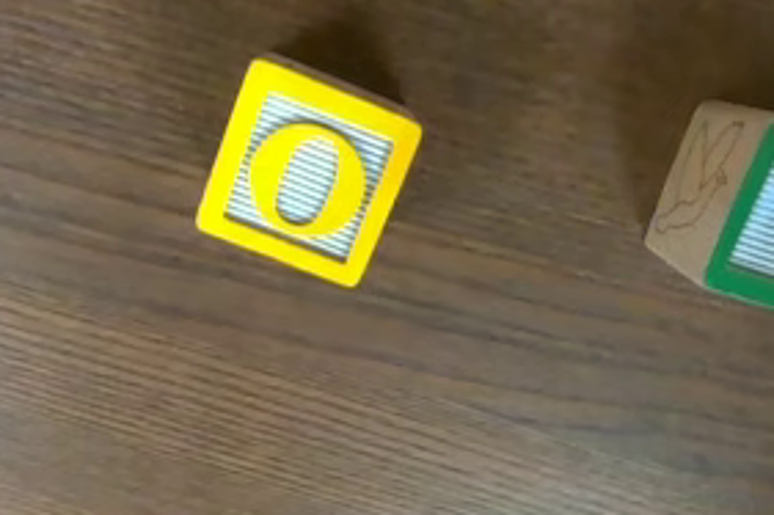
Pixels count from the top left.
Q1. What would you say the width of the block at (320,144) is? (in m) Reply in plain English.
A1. The block at (320,144) is roughly 0.030 m across.

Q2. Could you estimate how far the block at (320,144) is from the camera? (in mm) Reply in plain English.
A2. From where the picture was taken, the block at (320,144) is about 147 mm away.

